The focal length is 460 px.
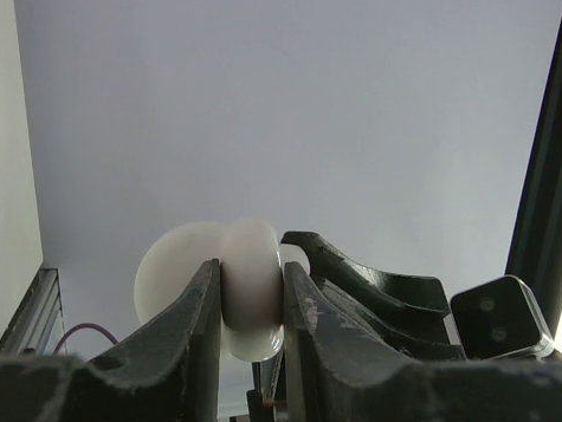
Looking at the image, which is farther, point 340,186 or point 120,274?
point 340,186

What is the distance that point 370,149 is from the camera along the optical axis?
2.738 feet

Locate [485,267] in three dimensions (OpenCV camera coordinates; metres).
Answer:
(0.431, 0.120, 0.992)

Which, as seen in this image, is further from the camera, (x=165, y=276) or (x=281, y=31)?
(x=281, y=31)

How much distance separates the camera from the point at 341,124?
80.4cm

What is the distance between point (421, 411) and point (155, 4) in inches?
28.96

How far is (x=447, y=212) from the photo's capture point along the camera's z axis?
921 mm

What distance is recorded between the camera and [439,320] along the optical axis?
250 millimetres

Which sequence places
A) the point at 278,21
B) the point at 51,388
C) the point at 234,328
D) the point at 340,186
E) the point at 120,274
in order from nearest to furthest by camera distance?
the point at 51,388 → the point at 234,328 → the point at 278,21 → the point at 120,274 → the point at 340,186

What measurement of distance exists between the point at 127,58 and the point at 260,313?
0.64 meters

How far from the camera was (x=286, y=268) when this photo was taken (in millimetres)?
132

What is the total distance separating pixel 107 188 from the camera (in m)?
0.73

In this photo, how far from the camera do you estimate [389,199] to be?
87.7cm

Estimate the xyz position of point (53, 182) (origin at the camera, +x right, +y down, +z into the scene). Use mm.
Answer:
(-356, -45, 704)

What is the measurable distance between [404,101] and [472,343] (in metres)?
0.63

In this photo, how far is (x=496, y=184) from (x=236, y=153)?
531mm

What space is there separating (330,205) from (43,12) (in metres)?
0.55

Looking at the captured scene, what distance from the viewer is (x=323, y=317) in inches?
3.78

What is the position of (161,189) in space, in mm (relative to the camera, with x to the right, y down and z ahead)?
(-198, -35, 754)

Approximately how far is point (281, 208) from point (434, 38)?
0.40 meters

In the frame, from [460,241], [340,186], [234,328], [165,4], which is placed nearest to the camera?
[234,328]

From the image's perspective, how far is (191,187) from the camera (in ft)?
2.52

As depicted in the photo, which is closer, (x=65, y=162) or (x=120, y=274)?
(x=65, y=162)
